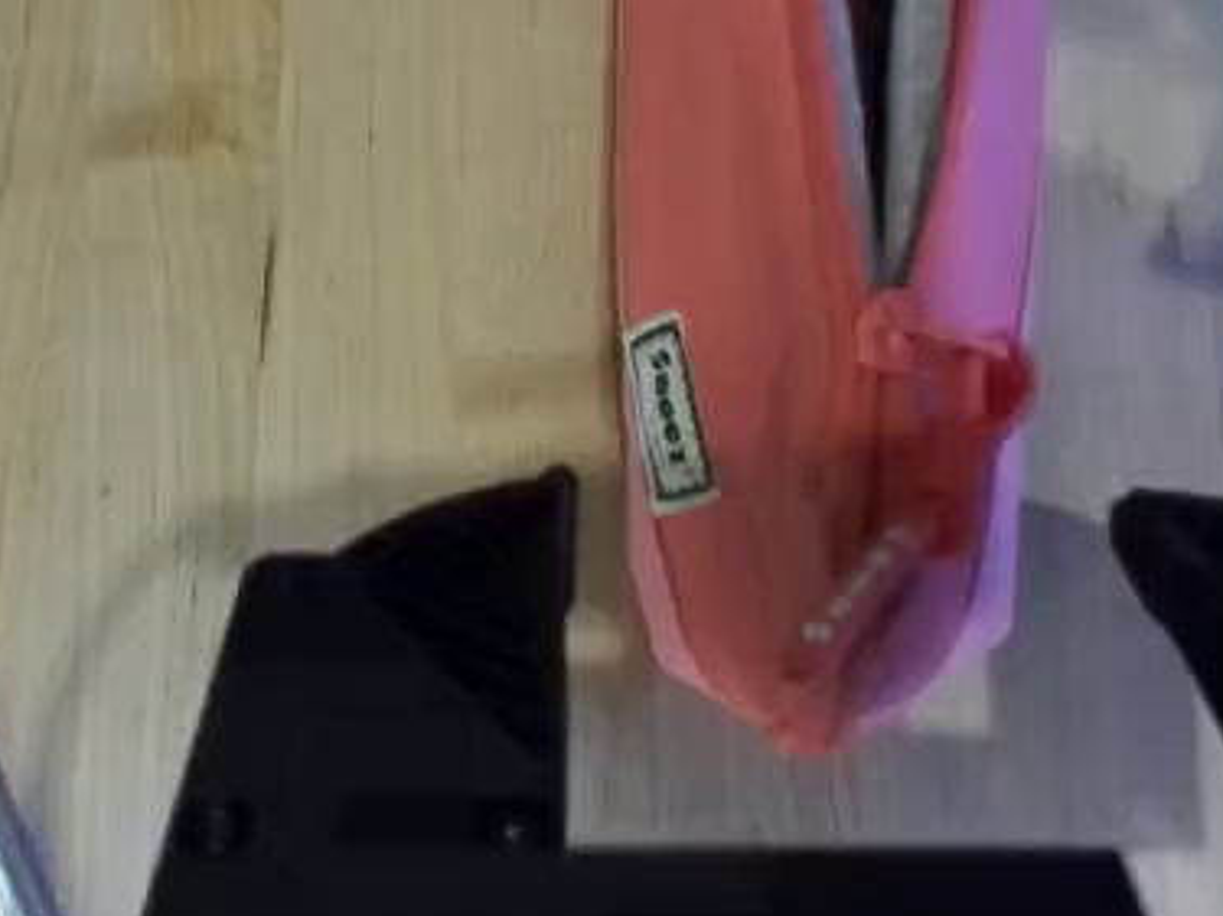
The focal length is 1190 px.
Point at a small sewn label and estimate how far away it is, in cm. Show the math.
Location: (660, 373)
Edges: (648, 325), (686, 506)
Span in pixels = sqrt((686 - 648)^2 + (506 - 325)^2) = 185 px
Physical span ≈ 3.5 cm
Depth = focal length * physical span / span in pixels = 1190 * 3.5 / 185 = 22.5 cm
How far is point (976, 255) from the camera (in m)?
0.18
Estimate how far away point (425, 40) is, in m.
0.29
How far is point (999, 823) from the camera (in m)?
0.26
